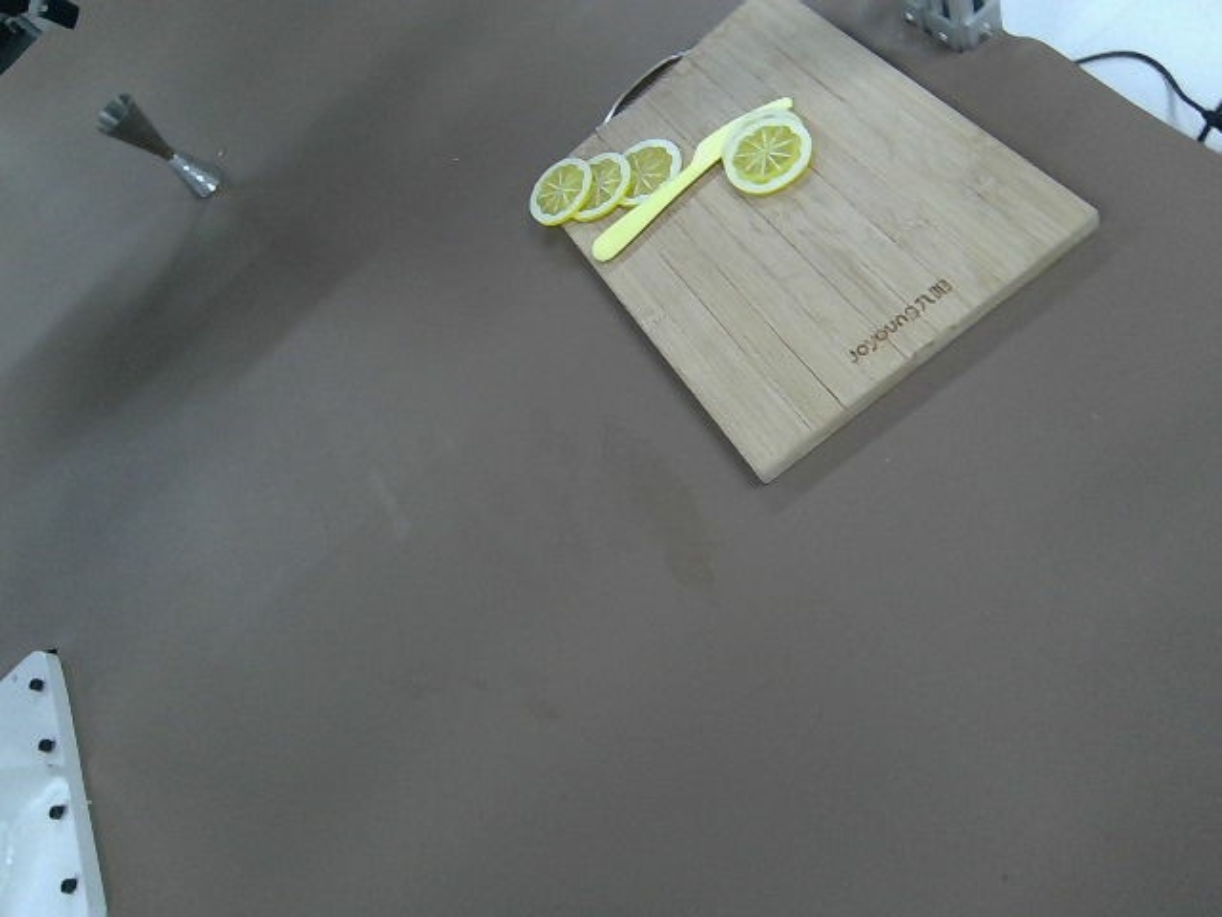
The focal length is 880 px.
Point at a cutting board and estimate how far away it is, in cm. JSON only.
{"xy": [791, 304], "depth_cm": 55.7}
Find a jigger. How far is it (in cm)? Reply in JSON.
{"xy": [121, 119], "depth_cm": 86.5}
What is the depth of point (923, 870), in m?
0.425
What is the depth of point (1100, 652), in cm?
42.6
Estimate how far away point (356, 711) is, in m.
0.609
